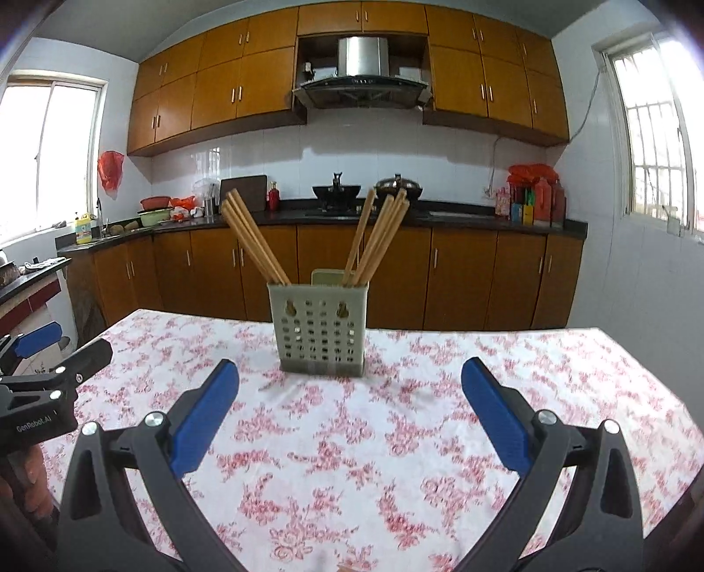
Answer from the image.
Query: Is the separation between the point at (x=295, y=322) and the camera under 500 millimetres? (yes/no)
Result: yes
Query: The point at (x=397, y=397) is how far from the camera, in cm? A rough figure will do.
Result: 34 centimetres
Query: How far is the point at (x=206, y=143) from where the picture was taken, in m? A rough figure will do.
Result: 1.88 metres
